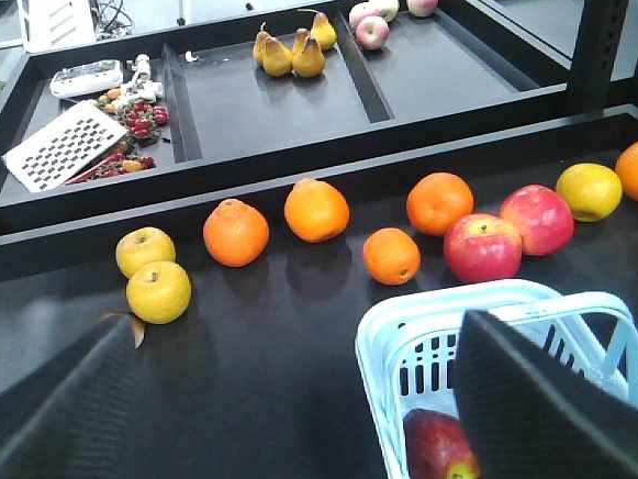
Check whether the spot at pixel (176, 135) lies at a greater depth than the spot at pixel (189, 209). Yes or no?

Yes.

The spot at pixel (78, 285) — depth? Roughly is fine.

Approximately 31 inches.

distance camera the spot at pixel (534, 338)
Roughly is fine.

Approximately 21 inches.

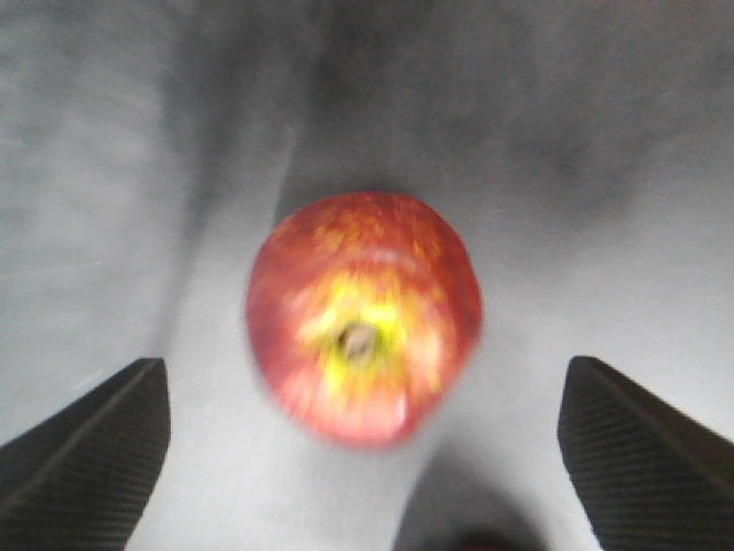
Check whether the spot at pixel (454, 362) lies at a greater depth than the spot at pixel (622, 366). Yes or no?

No.

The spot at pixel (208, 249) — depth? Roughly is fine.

Approximately 9 inches.

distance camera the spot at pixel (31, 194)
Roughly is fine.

Approximately 9 inches.

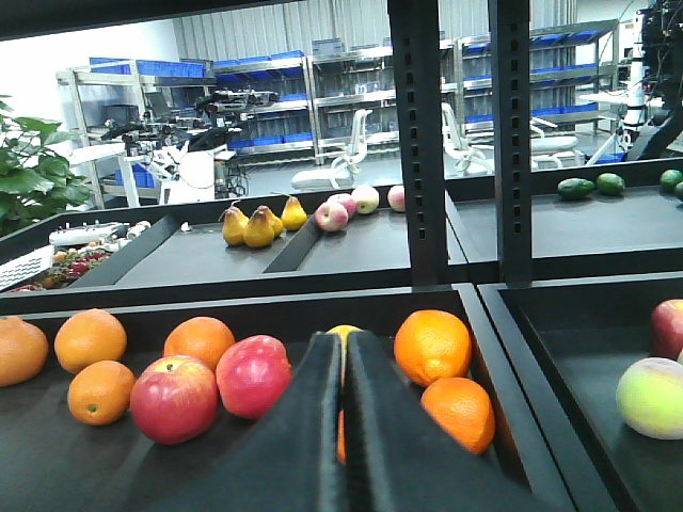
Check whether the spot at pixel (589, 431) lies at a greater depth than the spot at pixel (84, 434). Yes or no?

No.

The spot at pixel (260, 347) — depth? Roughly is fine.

Approximately 24 inches.

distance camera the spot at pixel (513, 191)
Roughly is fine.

Approximately 29 inches.

